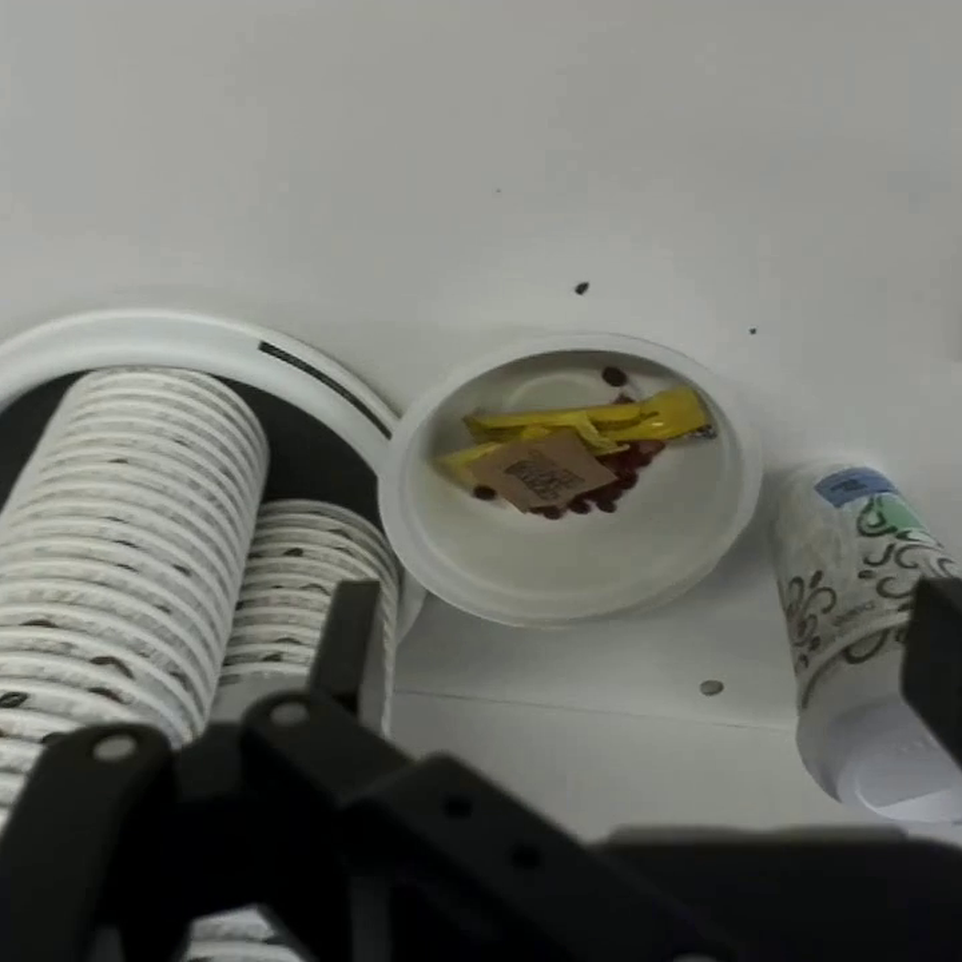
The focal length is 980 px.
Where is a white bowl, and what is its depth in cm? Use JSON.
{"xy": [540, 572], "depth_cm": 46.4}
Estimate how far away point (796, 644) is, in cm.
39.4
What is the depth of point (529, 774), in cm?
58.3
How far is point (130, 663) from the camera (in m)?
0.287
